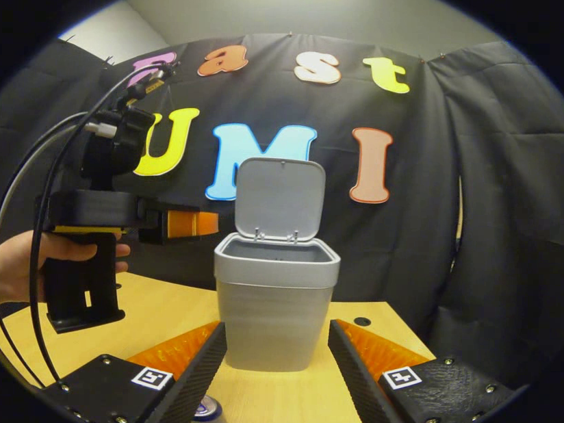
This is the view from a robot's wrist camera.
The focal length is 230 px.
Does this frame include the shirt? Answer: nope
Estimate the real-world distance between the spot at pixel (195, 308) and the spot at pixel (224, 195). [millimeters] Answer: 412 mm
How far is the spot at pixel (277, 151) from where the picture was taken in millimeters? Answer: 686 mm
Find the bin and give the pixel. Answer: (276, 313)
